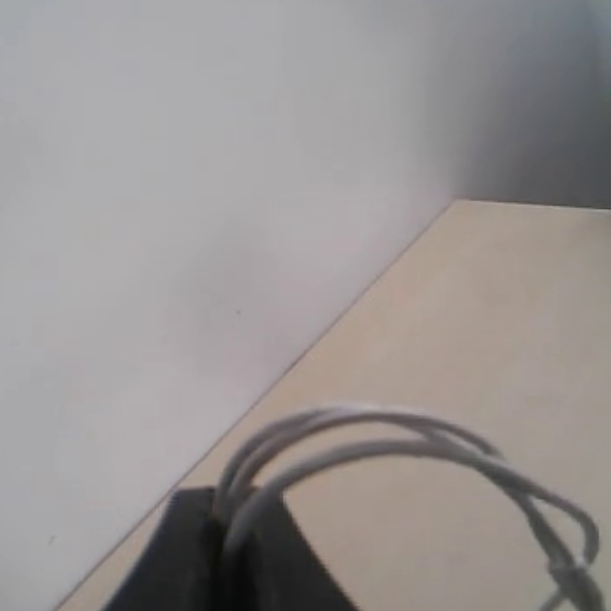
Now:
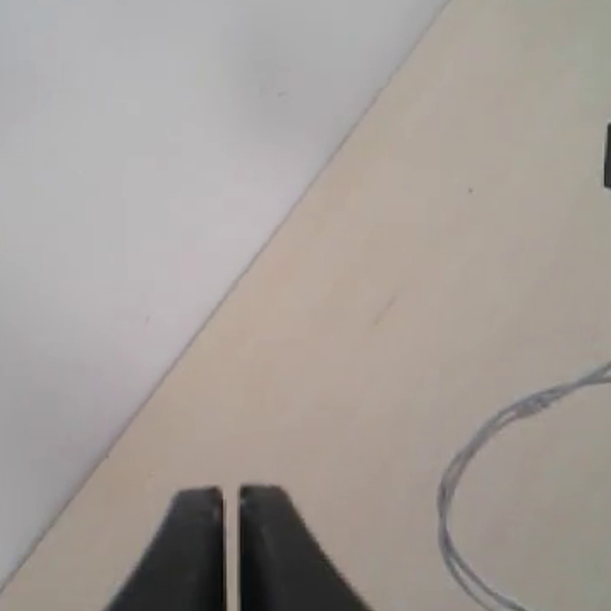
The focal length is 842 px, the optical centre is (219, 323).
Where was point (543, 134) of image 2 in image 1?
[498, 409]
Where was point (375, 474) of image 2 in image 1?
out of view
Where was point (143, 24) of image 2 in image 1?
[114, 231]
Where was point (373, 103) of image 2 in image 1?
[329, 330]
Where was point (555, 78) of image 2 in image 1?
[513, 349]
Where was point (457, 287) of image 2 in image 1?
[398, 568]
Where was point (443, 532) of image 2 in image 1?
out of view
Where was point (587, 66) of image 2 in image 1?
[546, 344]
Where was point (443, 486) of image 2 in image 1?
out of view
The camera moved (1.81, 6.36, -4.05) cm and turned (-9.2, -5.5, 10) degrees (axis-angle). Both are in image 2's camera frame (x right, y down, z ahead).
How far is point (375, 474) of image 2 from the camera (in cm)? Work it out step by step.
In image 1: out of view, so can't triangulate
Depth by eye ~ 47.3 cm
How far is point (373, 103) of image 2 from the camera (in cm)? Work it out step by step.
In image 1: (329, 330)
Lens distortion: small
Without the rotation = (329, 330) rotated by (9.2, 5.5, -10) degrees = (402, 166)
Shift in y = 166 - 103 = 63 px
Pixels from centre = 166 - 323 = -157 px
Depth = (focal length * move down - pixels from centre * move ahead) / shift = (842 * 6.36 - (-157) * (-4.05)) / 63 = (5355.12 - 635.85) / 63 = 4719.27 / 63 = 74.9 cm
